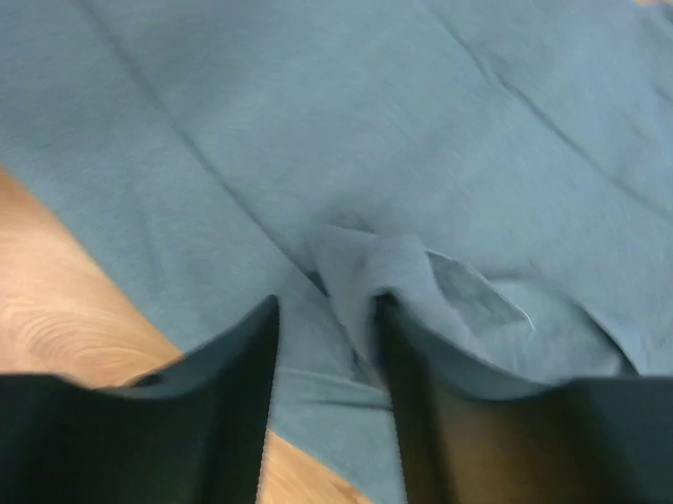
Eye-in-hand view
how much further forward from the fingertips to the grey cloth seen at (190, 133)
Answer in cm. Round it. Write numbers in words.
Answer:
Eleven centimetres.
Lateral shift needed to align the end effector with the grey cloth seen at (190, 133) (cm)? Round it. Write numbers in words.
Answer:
Left eight centimetres.
